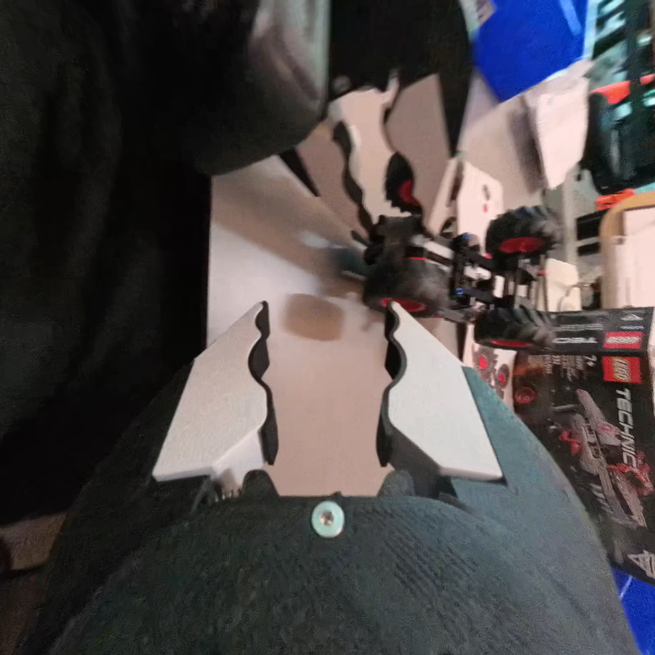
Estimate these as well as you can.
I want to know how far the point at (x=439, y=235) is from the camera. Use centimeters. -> 23.3 centimeters
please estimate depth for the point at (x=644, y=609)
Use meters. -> 0.465 meters
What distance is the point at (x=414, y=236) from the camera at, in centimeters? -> 19.1 centimeters
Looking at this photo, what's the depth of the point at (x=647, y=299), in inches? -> 15.4 inches
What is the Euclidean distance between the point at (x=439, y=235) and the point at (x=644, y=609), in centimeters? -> 74.7 centimeters
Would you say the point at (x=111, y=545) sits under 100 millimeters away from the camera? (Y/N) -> Y
